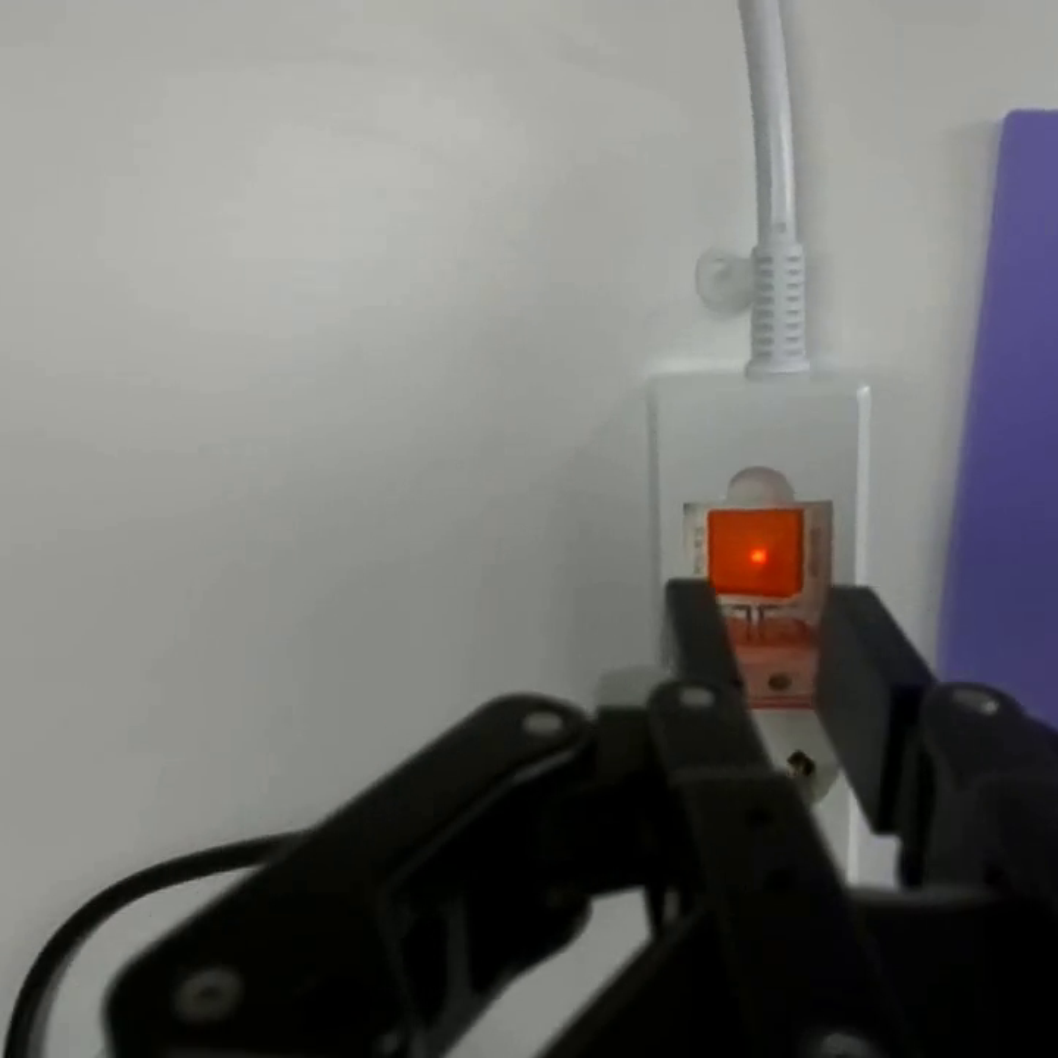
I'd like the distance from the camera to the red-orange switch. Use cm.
The red-orange switch appears at a camera distance of 24 cm.
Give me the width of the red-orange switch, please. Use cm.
The red-orange switch has a width of 2 cm.
